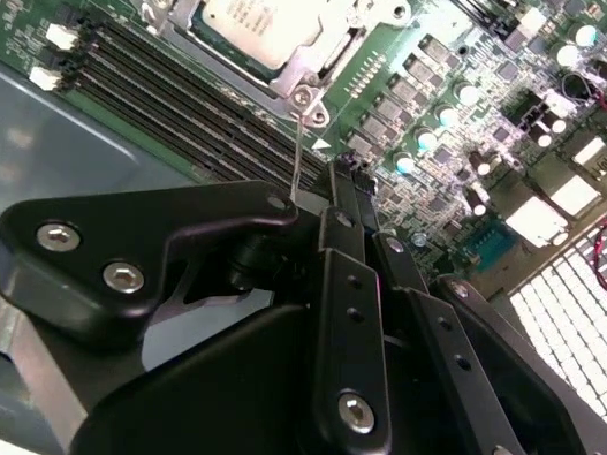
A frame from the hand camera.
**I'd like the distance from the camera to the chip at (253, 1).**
Around 17.7 centimeters.

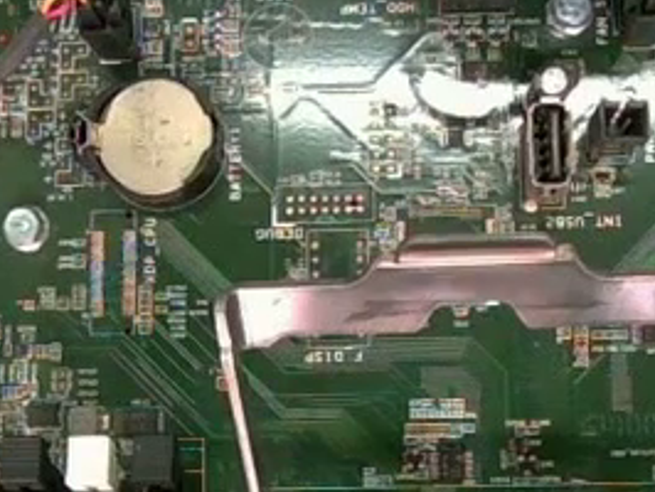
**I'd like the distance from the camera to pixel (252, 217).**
Around 17.0 centimeters.

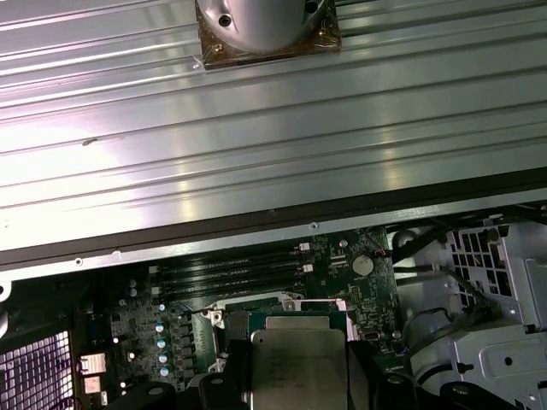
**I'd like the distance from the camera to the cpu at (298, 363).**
Around 14.9 centimeters.

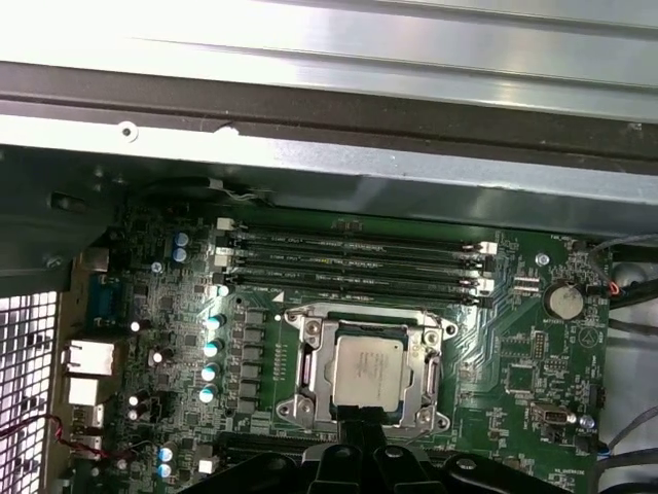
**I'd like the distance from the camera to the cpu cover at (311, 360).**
Around 23.6 centimeters.

